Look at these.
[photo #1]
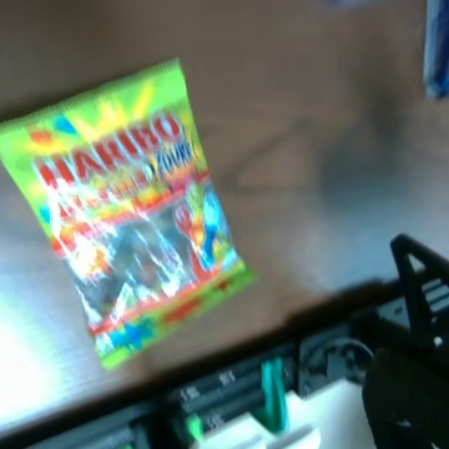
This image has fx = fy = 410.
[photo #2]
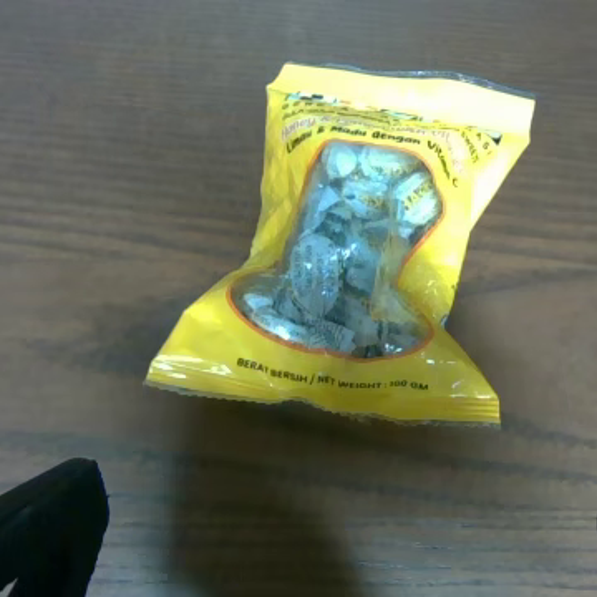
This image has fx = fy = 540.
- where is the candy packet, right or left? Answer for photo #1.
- Left.
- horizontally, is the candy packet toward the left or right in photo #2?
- Right.
